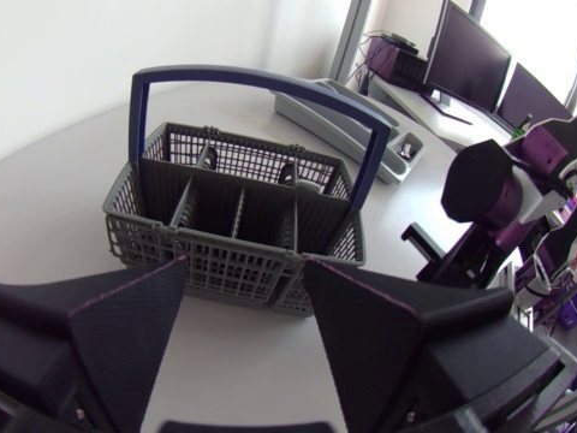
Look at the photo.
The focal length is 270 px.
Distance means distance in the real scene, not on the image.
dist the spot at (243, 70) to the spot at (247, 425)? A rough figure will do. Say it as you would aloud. Thirty centimetres
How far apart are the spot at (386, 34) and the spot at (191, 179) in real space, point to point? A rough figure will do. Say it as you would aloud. One hundred forty-six centimetres
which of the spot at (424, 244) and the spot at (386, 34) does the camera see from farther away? The spot at (386, 34)
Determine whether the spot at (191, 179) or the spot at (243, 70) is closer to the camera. The spot at (243, 70)
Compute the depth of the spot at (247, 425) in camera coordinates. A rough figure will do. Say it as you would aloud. Twenty centimetres
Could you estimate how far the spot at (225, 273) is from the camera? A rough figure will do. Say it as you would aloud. Twenty-three centimetres
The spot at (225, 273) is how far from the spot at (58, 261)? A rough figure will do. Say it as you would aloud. Twenty-two centimetres
